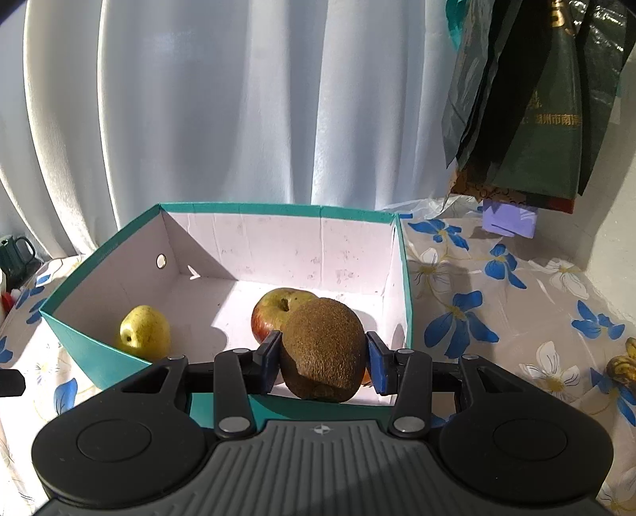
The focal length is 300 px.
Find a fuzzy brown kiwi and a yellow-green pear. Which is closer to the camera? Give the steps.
Fuzzy brown kiwi: pixel (324, 349), depth ~ 11.4 cm
Yellow-green pear: pixel (145, 332), depth ~ 22.6 cm
Depths: 11.4 < 22.6
Answer: fuzzy brown kiwi
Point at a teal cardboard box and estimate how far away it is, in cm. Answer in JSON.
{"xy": [80, 335], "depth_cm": 15.3}
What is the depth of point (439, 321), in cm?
30.4
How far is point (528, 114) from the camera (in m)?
0.23
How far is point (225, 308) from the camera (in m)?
0.33
